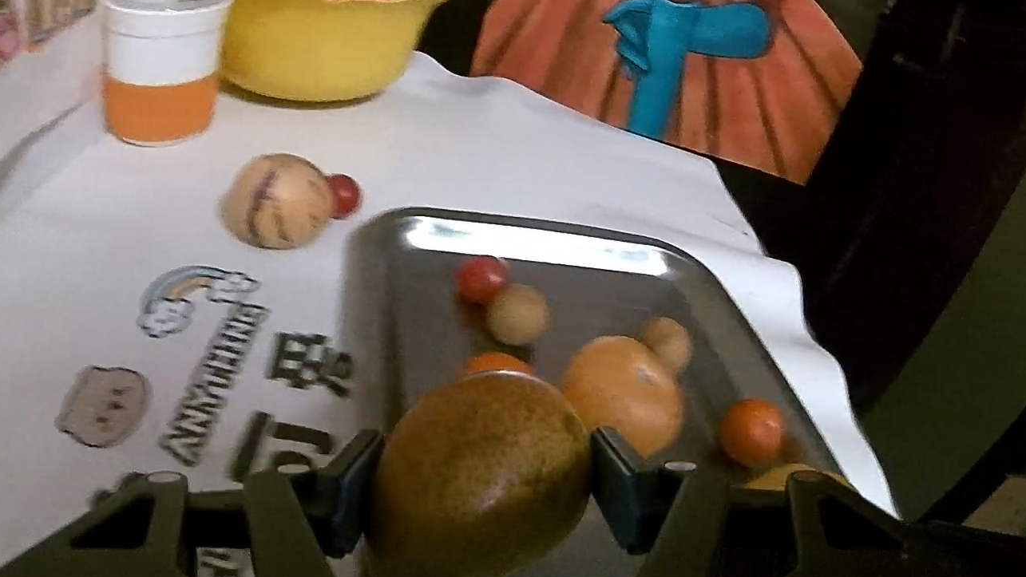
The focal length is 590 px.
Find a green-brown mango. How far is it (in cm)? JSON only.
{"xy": [481, 478], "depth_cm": 11.4}
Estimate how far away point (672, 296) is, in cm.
33.1
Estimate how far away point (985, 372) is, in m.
0.589
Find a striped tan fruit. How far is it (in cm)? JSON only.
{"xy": [277, 212], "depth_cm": 26.0}
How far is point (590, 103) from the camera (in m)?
0.826
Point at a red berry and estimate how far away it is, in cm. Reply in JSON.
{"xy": [344, 192], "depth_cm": 30.5}
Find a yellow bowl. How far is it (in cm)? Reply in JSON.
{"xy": [329, 39], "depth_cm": 36.7}
